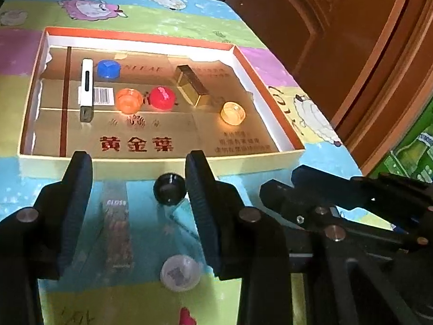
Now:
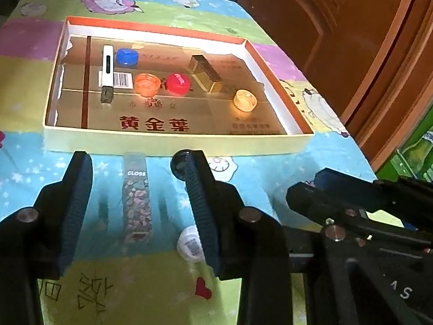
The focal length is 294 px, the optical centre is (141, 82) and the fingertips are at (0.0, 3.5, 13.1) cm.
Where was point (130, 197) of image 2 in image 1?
[110, 228]
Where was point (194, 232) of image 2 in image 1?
[179, 258]
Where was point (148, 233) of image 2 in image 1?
[129, 266]
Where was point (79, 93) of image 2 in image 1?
[57, 113]
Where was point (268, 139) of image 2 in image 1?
[258, 157]
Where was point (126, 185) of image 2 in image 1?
[106, 216]
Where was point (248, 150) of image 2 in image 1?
[235, 168]
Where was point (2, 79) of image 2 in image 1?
out of view
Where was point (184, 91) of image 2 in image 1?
[168, 106]
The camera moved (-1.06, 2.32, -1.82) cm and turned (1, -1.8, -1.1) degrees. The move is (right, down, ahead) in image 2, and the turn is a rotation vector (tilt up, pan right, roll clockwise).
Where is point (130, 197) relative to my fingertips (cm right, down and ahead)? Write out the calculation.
Same point in image 1: (110, 228)
Lens distortion: too large to triangulate
Depth by eye ≈ 21.9 cm
Right of the camera ≈ -0.8 cm
Down from the camera ≈ 9.0 cm
Offset = (right, down, depth) - fingertips = (-0.8, 9.0, 21.9) - (0.0, 3.5, 13.1) = (-0.8, 5.5, 8.8) cm
Between the fingers? no
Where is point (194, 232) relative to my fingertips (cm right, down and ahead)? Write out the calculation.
Same point in image 1: (179, 258)
Lens distortion: too large to triangulate
Depth by eye ≈ 21.0 cm
Right of the camera ≈ 4.2 cm
Down from the camera ≈ 11.9 cm
Offset = (right, down, depth) - fingertips = (4.2, 11.9, 21.0) - (0.0, 3.5, 13.1) = (4.2, 8.4, 7.9) cm
Between the fingers? no
